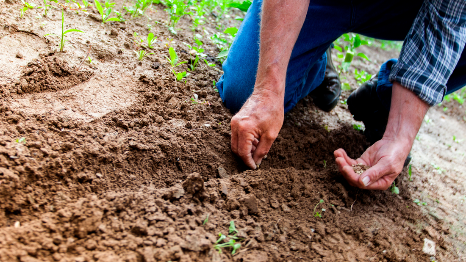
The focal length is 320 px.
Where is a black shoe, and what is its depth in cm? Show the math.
Pixel: (370, 111)
Opposite edges: (359, 86), (403, 165)
Span in pixels = √((403 - 359)² + (165 - 86)²) = 90 px
Physical span ≈ 19.0 cm
Depth = focal length · physical span / span in pixels = 320 · 19.0 / 90 = 67.6 cm
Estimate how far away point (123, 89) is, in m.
0.531
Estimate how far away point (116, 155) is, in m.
0.430
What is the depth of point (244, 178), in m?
0.450
